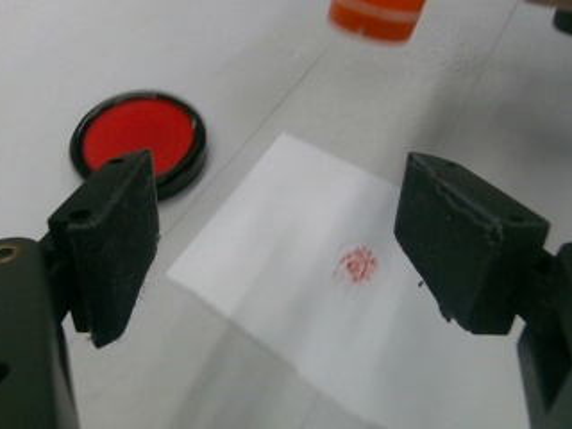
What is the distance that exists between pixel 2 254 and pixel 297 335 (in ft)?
0.367

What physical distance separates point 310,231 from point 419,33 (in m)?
0.179

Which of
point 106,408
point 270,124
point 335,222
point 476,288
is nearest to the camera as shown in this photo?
point 476,288

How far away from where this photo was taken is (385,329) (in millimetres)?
160

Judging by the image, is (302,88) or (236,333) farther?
(302,88)

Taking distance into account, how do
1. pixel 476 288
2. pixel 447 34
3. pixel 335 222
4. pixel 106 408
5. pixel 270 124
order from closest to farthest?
pixel 476 288
pixel 106 408
pixel 335 222
pixel 270 124
pixel 447 34

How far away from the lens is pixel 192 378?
0.143 m

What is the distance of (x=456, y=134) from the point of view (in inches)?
8.78

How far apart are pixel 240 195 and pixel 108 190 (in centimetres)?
10.8

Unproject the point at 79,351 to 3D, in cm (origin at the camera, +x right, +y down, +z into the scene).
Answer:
(-8.1, 5.4, 14.4)

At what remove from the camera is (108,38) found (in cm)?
24.8

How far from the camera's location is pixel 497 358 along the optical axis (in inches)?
6.23

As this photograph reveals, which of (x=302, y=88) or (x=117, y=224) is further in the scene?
(x=302, y=88)

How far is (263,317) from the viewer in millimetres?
158

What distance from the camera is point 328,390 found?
0.145 meters

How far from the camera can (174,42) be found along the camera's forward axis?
0.250m

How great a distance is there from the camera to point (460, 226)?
0.269ft

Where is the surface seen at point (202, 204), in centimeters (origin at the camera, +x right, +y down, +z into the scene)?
(-4.1, -0.5, 18.5)

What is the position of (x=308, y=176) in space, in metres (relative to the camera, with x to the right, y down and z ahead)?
(0.011, -0.020, 0.199)

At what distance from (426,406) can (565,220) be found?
0.117 m

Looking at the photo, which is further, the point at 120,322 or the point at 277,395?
the point at 277,395

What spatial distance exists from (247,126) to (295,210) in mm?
61

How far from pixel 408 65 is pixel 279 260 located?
0.530ft
